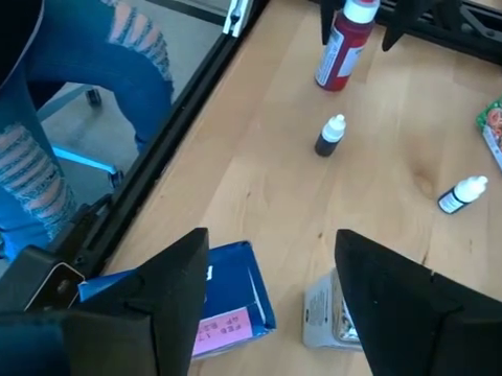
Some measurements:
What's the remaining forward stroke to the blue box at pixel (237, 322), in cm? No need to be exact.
1 centimetre.
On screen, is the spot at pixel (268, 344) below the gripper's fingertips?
Yes.
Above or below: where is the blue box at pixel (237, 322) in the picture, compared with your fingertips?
In the picture, the blue box at pixel (237, 322) is below the fingertips.
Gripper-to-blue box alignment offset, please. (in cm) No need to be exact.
1 centimetre left; 4 centimetres down.
